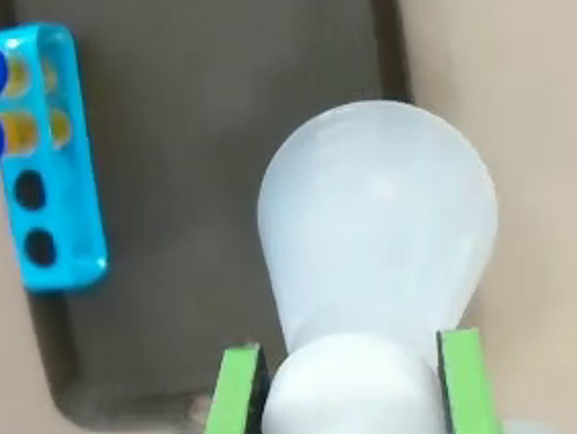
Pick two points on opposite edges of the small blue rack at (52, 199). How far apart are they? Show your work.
True span ≈ 17.3 cm
Opposite edges: (25, 28), (66, 288)
Apparent span = √((66 − 25)² + (288 − 28)²) = 263 px
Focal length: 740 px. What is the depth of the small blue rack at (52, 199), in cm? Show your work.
Depth = focal length × true span / apparent span = 740 × 17.3 / 263 = 48.7 cm
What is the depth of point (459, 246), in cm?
20.6
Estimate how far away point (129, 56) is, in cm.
50.2
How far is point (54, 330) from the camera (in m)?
0.520
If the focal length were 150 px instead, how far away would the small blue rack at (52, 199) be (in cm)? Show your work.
Depth = focal length × true span / apparent span = 150 × 17.3 / 263 = 9.9 cm
